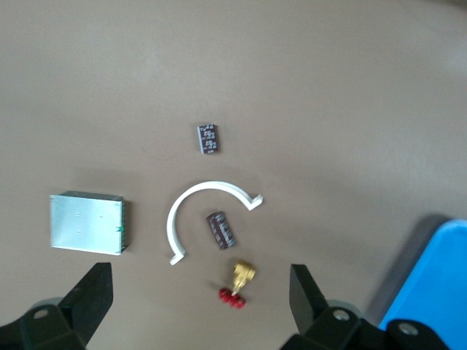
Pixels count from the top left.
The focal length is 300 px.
- gap fingertips the white curved clamp: 358 mm
- the silver metal box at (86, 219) left-right relation to gripper: left
